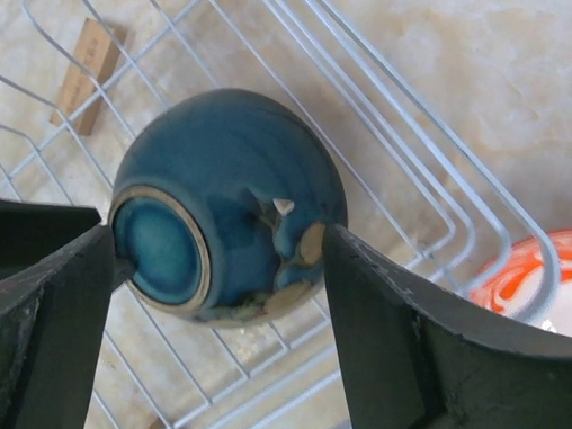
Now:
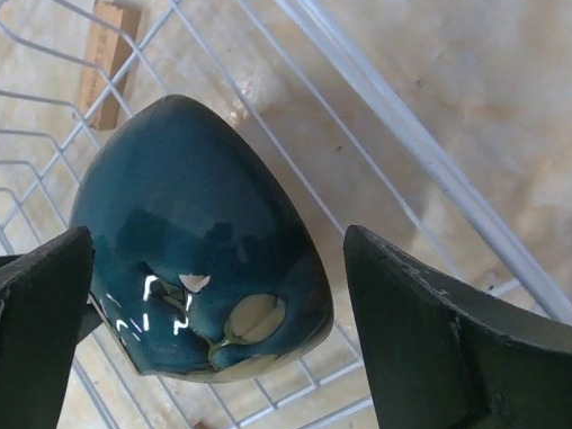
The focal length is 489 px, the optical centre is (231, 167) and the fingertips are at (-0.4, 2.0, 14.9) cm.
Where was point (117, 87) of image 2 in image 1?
[105, 93]
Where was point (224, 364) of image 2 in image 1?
[282, 284]
